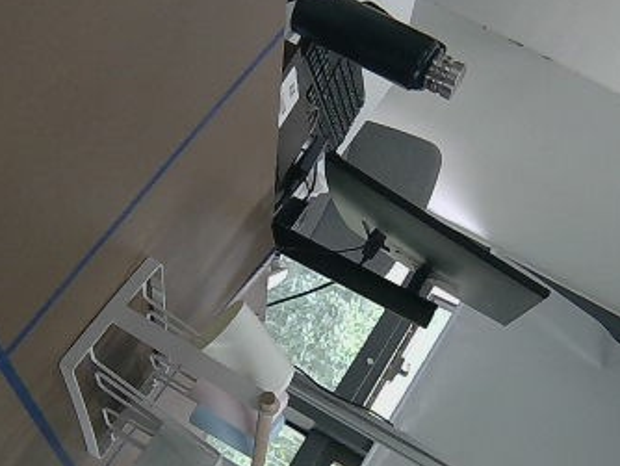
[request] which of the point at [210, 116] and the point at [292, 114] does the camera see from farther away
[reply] The point at [292, 114].
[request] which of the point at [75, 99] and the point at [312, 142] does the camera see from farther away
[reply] The point at [312, 142].
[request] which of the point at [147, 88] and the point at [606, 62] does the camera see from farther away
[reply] The point at [606, 62].
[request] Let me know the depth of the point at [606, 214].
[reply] 266.0 centimetres.
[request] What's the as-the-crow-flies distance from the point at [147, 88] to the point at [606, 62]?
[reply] 195.6 centimetres.
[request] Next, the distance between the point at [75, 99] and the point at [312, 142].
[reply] 77.5 centimetres.
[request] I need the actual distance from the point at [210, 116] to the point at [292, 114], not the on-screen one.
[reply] 34.2 centimetres.
